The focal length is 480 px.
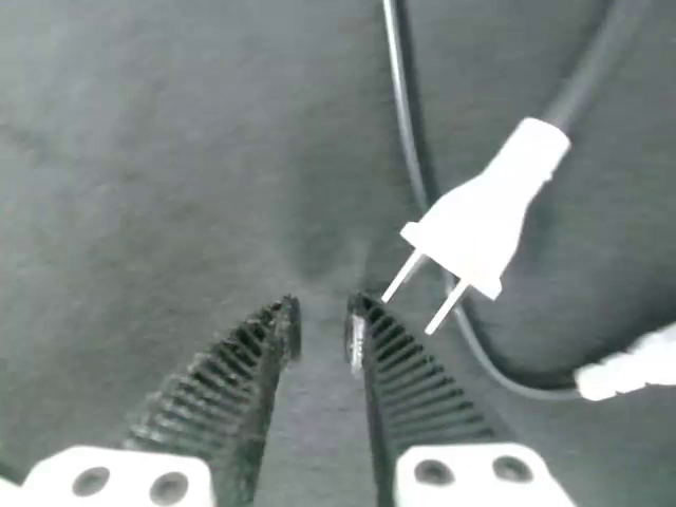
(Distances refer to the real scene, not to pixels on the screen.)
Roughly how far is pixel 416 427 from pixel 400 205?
2.17 inches

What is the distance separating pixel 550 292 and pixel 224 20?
10.4 centimetres

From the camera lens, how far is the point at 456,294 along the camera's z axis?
122mm

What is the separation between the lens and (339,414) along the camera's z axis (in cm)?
14.3

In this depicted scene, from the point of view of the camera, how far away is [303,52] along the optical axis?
11.0 centimetres

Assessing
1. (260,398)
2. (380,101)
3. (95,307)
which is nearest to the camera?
(260,398)

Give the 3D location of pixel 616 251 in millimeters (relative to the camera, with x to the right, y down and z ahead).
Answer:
(71, 1, 120)

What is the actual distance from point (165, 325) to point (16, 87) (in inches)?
2.80

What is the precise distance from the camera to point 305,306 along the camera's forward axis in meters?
0.131

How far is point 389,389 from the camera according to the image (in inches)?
3.67

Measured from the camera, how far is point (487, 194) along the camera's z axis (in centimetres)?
11.2

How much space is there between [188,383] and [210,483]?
2.3cm

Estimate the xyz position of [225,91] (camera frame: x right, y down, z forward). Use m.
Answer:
(-0.025, -0.037, 0.114)

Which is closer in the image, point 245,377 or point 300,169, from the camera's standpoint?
point 245,377

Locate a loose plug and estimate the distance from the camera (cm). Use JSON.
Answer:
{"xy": [486, 227], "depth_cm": 11.1}

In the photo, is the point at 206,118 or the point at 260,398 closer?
the point at 260,398

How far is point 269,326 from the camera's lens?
0.349ft

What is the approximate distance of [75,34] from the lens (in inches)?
4.42
